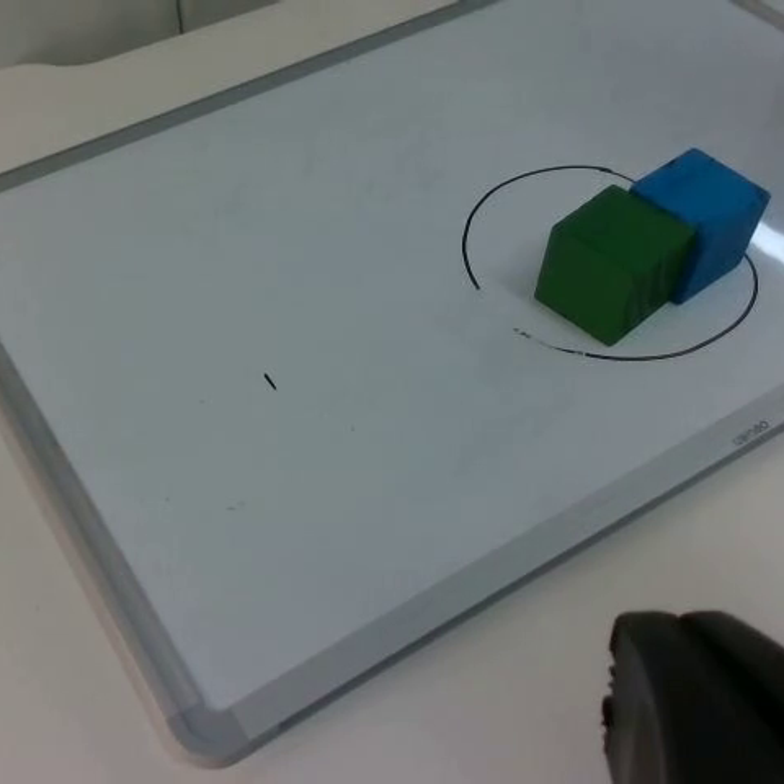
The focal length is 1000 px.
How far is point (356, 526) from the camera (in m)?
0.449
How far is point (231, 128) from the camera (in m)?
0.644
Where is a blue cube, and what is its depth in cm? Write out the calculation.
Location: (696, 188)
Endpoints: (669, 162), (733, 268)
Apparent size = √((733 − 669)² + (268 − 162)²) = 124 px
Real size ≈ 6.6 cm
Distance from the camera = focal length × real size ÷ apparent size = 1000 × 6.6 ÷ 124 = 53.2 cm
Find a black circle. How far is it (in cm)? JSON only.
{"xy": [574, 167], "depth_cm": 60.4}
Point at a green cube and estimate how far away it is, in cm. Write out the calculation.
Location: (616, 253)
Endpoints: (573, 322), (649, 203)
Apparent size = √((649 − 573)² + (322 − 203)²) = 141 px
Real size ≈ 6.8 cm
Distance from the camera = focal length × real size ÷ apparent size = 1000 × 6.8 ÷ 141 = 48.2 cm
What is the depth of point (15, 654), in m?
0.418
